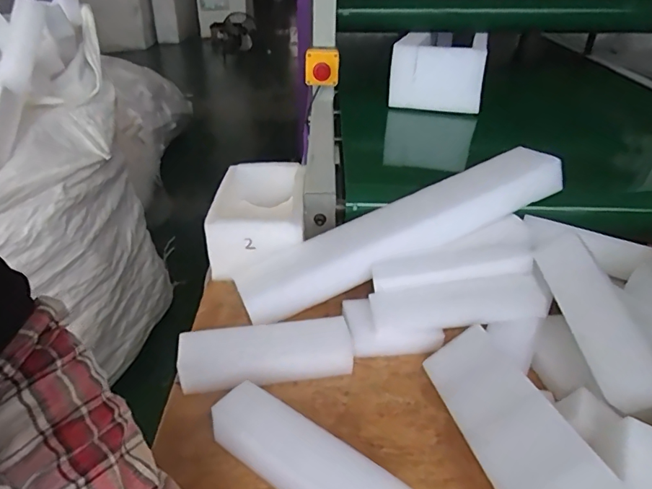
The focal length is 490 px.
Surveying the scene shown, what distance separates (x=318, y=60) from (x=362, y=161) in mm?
260

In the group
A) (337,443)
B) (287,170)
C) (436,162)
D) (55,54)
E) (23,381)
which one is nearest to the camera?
(23,381)

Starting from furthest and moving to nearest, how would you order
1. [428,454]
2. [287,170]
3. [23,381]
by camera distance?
[287,170] → [428,454] → [23,381]

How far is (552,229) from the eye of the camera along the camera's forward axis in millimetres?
688

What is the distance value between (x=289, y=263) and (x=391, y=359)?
20.0 cm

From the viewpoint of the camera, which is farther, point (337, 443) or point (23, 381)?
point (337, 443)

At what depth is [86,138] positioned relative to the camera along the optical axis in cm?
125.8

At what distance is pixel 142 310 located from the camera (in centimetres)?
149.1

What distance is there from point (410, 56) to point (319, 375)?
79.0 cm

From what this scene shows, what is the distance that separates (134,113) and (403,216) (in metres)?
2.178

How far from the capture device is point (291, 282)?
27.37 inches

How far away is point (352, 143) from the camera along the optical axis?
1.208 meters

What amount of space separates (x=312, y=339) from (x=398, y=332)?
0.354 ft

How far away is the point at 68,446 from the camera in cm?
30.7

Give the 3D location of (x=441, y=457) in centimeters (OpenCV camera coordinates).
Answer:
(11.6, 21.5, 49.9)

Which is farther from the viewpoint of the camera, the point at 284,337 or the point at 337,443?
the point at 284,337

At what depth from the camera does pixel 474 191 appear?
716 millimetres

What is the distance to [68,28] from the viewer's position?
1.199 m

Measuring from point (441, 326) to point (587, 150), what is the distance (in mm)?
1220

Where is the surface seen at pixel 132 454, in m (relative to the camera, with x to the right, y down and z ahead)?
(-0.139, 0.151, 0.344)

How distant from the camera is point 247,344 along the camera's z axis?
0.572 metres

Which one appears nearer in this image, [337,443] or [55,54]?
[337,443]

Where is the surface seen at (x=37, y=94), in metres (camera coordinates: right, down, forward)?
(-0.759, -0.396, 1.251)
